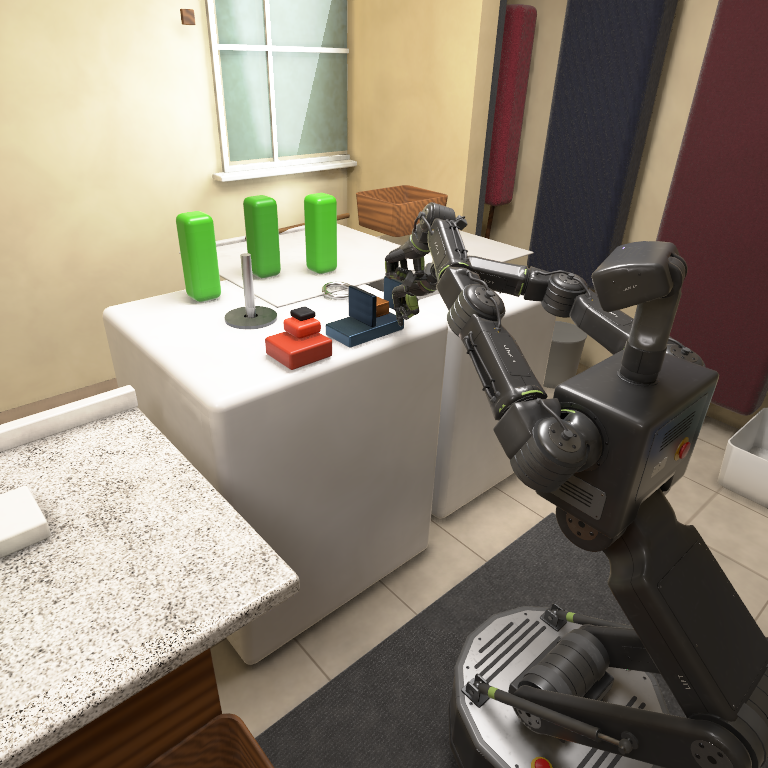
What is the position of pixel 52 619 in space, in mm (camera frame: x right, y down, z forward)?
(-504, 358, 887)

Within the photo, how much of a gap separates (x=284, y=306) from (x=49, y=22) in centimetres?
168.5

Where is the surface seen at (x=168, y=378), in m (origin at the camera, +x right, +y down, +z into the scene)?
(-0.534, -0.014, 1.446)

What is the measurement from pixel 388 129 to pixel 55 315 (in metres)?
1.96

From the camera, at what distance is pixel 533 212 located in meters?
3.49

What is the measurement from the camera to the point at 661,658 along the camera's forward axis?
1.04 meters

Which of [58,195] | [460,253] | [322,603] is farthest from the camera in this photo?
[58,195]

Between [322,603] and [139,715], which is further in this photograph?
[322,603]

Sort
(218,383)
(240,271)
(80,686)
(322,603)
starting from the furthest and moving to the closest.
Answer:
1. (240,271)
2. (322,603)
3. (218,383)
4. (80,686)

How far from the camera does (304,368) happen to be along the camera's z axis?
1444 mm

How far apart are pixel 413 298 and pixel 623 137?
6.035 feet

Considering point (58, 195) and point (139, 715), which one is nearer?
point (139, 715)

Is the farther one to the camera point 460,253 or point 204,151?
point 204,151

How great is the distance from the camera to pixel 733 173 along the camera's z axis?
8.025 ft

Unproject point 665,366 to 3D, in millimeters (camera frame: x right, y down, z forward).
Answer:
(510, -32, 1058)

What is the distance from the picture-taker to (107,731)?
2.983 ft

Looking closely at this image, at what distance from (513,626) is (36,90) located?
2.70m

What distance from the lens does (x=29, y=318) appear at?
2.71 metres

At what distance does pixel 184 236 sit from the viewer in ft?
5.51

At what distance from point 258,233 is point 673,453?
1380 mm

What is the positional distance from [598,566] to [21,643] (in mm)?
1846

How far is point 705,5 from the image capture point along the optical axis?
252.9 cm

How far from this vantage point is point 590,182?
2904mm
